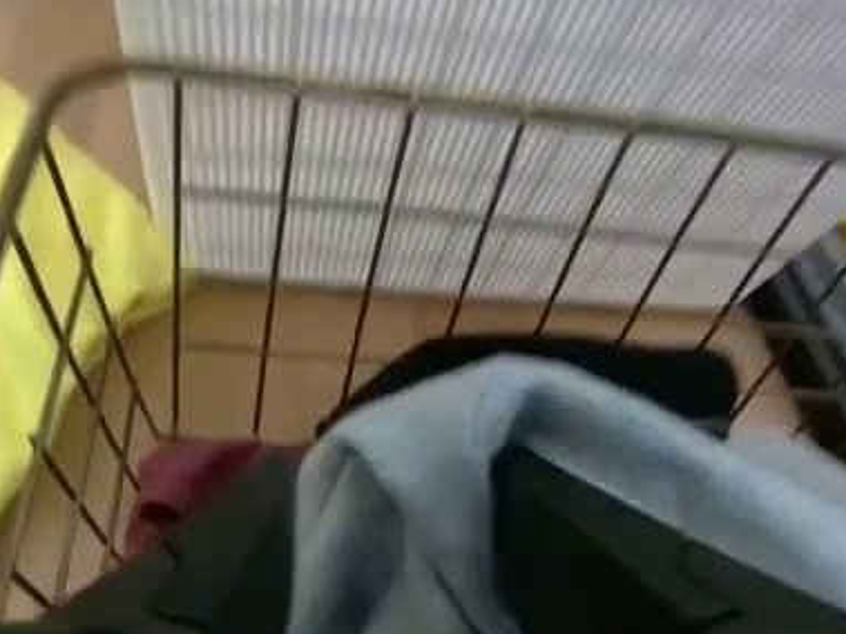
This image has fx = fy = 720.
How far left/right must the TCP travel to sit in line with the maroon cloth seen at (190, 483), in centimeters?
=> 4.8 centimetres left
How far left/right must the TCP travel to sit in line with the pale grey-blue cloth seen at (431, 530), in centimeters?
=> 0.6 centimetres right
Need depth of the pale grey-blue cloth seen at (431, 530) from the camera. I need it in centimeters.
=> 10.4 centimetres
Forward gap along the gripper's axis between gripper tips and the maroon cloth seen at (190, 483), in centimeters?
=> 8.7 centimetres
